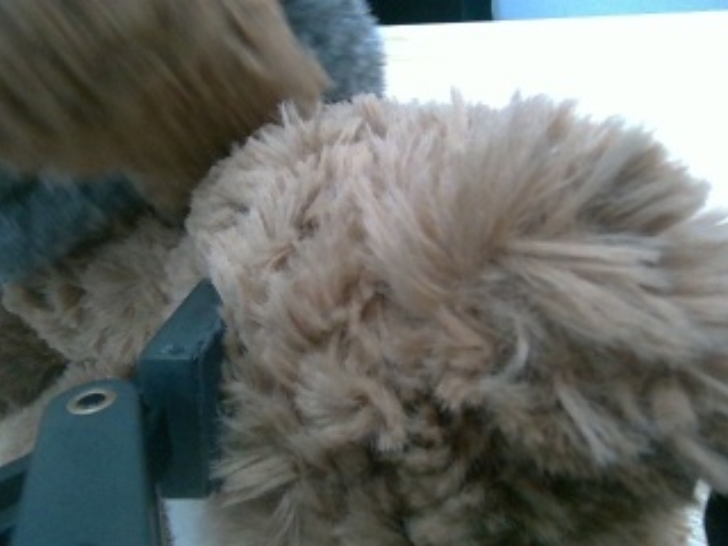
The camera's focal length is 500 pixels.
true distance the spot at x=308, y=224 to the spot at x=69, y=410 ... 2 inches
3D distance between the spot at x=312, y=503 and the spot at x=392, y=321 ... 1 inch
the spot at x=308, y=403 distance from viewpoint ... 3 inches
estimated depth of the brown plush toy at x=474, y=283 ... 3 inches
